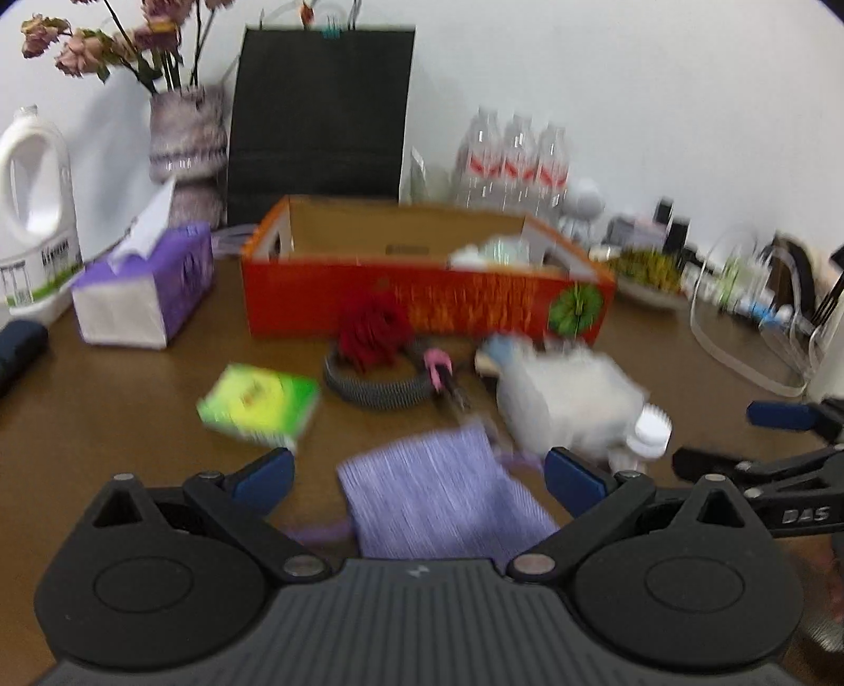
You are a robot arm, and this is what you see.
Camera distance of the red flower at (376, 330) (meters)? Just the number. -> 0.275
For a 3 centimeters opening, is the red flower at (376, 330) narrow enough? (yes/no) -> No.
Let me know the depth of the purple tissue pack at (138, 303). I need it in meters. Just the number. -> 0.257
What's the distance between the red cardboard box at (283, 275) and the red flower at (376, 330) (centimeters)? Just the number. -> 8.4
